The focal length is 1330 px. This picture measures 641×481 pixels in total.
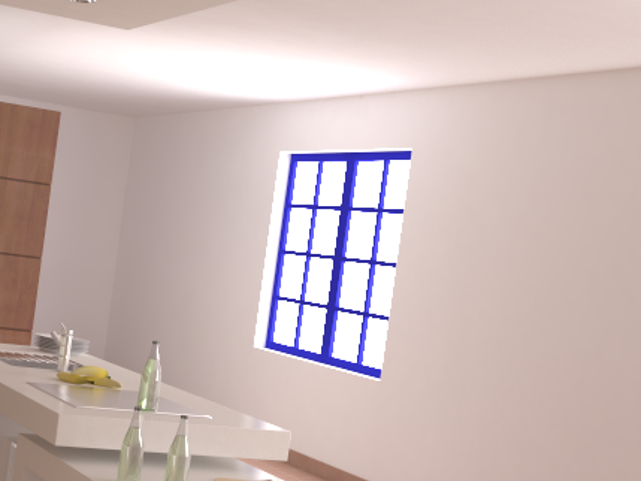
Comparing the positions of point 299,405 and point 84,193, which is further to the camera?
point 84,193

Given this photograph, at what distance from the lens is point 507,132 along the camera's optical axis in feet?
24.3

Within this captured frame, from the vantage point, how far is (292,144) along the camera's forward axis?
954 cm

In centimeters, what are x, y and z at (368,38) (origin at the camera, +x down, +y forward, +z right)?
(-99, 661, 23)

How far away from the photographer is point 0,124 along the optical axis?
6917 mm

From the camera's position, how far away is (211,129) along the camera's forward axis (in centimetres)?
1078

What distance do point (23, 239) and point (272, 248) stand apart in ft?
9.72

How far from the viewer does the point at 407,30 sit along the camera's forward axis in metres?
6.30

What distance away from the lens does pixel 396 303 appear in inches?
320

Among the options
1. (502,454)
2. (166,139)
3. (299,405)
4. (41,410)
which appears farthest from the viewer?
(166,139)

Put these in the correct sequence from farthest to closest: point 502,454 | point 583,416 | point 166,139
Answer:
point 166,139
point 502,454
point 583,416

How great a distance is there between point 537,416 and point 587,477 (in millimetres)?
480

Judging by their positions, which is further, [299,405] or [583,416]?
[299,405]

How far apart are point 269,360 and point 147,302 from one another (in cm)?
240

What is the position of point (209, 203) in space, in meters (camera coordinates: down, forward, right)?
(-0.29, 10.62, -0.89)

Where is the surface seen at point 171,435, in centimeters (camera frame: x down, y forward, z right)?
(62, 420, -48)

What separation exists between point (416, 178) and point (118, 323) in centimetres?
473

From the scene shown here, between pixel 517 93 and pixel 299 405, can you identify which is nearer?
pixel 517 93

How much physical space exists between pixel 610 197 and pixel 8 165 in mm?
3071

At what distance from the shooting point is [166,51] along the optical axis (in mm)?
7841

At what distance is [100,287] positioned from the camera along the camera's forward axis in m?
12.2

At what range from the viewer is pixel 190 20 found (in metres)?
6.67

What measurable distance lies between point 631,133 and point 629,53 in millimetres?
489
